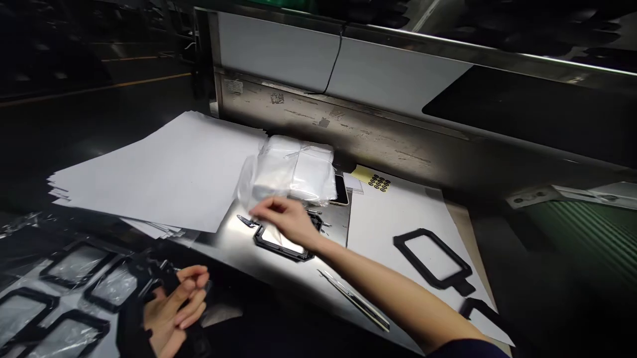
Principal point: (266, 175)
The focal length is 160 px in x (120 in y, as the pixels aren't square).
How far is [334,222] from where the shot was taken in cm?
42.3

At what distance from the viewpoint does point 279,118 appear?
1.903 feet

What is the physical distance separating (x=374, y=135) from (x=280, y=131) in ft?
1.044

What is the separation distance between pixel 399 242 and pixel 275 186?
0.369 metres

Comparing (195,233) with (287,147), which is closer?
(195,233)

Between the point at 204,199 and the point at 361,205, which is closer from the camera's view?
the point at 204,199

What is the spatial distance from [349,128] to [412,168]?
11.49 inches

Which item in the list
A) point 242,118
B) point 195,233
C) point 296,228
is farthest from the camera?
point 242,118

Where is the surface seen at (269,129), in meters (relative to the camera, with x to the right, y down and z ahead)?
(0.013, -0.250, 0.639)

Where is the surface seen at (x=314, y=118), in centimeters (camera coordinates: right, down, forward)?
(16.1, -25.5, 52.6)

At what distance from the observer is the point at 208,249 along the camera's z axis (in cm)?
34.0

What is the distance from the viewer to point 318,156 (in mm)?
485

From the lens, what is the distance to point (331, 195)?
423mm

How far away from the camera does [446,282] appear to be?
35.3 centimetres

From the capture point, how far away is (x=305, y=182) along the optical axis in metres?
0.413

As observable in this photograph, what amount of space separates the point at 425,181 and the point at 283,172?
55.3cm

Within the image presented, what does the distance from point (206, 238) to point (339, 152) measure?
1.890ft

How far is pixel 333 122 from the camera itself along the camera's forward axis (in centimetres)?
51.2

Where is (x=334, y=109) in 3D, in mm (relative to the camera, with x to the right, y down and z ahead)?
(207, -270, 479)

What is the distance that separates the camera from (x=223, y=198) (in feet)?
1.210

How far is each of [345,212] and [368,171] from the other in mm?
273

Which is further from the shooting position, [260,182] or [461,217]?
[461,217]

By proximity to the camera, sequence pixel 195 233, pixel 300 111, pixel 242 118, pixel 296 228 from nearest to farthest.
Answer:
pixel 296 228 → pixel 195 233 → pixel 300 111 → pixel 242 118
